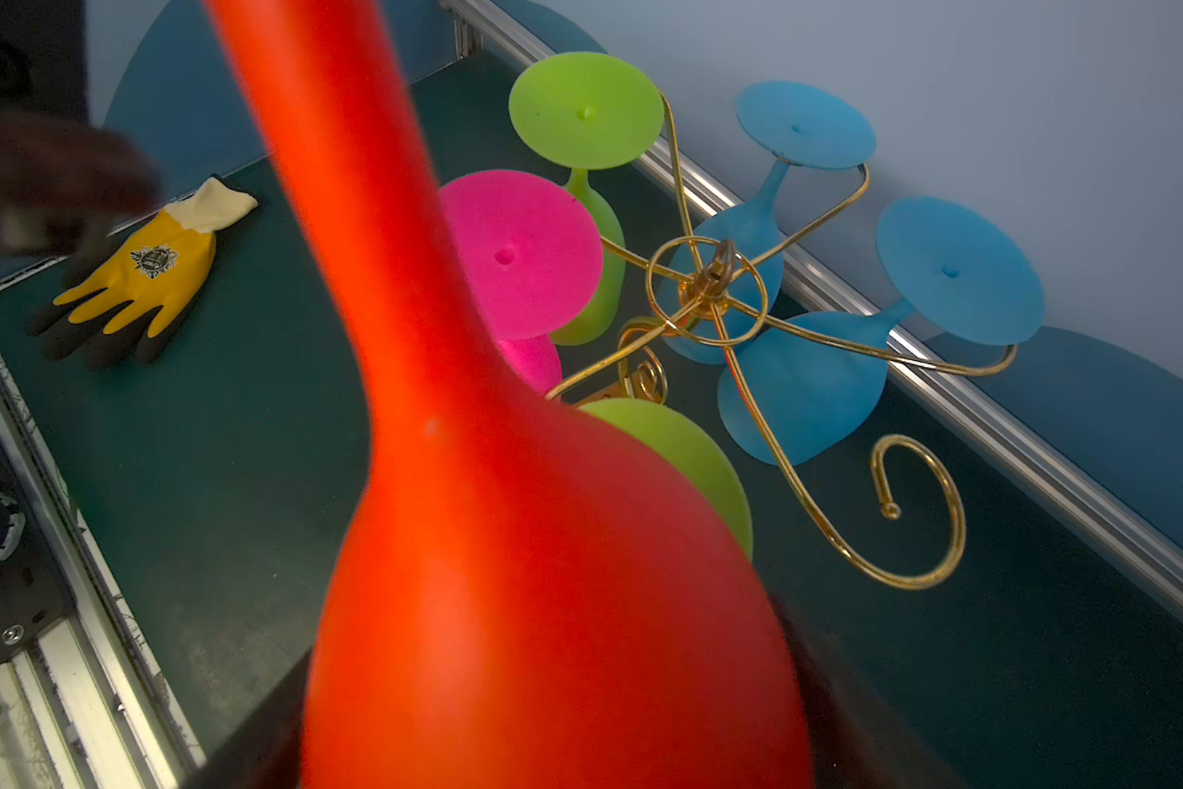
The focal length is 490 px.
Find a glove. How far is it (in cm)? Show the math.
Position in the image: (123, 311)
Endpoints: (84, 351), (206, 182)
Apparent size = sqrt((206 - 84)^2 + (351 - 182)^2) = 208 px
Real size ≈ 22.9 cm
Distance from the camera = focal length * real size / apparent size = 490 * 22.9 / 208 = 53.9 cm
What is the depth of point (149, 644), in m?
0.415
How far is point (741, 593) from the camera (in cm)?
7.1
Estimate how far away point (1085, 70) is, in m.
0.345
